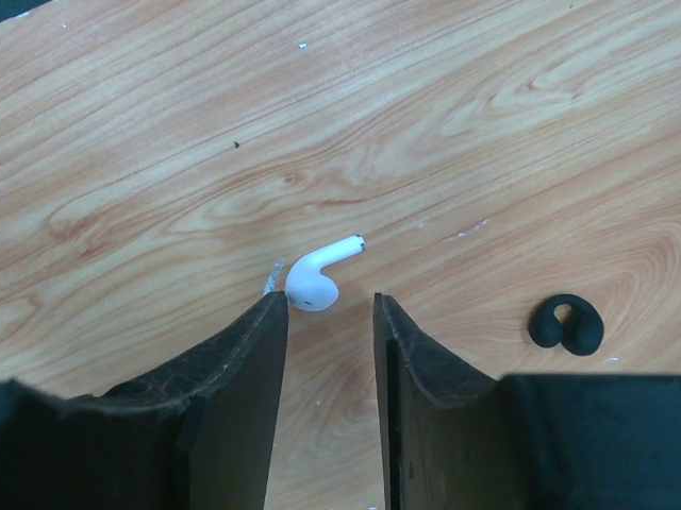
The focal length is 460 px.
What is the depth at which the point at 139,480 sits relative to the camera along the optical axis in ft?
0.186

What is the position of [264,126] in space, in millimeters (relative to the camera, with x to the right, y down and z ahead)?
(-24, -41, 146)

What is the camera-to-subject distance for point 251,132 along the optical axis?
0.479 ft

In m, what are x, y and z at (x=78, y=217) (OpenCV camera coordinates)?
(-0.083, -0.012, 0.144)

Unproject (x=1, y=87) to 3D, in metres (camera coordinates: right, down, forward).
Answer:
(-0.099, -0.049, 0.132)

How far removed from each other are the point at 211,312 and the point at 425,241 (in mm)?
79

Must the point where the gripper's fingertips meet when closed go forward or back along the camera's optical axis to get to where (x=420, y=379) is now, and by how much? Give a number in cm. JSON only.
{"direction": "back", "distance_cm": 7.1}

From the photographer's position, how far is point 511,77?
0.154m

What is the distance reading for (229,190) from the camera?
0.149m

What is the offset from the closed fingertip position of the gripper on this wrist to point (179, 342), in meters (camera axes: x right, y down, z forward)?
(-0.052, 0.013, 0.010)

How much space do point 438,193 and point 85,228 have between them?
0.385 ft

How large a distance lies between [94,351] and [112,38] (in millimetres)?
100

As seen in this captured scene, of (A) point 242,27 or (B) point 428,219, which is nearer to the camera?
(A) point 242,27

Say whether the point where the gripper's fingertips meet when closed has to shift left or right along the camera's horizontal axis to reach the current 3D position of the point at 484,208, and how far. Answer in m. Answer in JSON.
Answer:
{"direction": "right", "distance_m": 0.056}

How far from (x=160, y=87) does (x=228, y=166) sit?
0.100 ft

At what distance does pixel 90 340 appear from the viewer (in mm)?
154

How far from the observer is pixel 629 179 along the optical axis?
170 mm

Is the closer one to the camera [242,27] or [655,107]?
[242,27]

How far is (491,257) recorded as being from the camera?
0.169 metres

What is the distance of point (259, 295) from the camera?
159 millimetres

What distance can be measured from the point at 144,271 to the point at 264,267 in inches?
1.55

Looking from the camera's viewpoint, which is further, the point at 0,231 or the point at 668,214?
the point at 668,214

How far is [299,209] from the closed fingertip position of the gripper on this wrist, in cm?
3.4

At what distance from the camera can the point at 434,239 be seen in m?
0.164

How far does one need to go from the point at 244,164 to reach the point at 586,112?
12.2cm
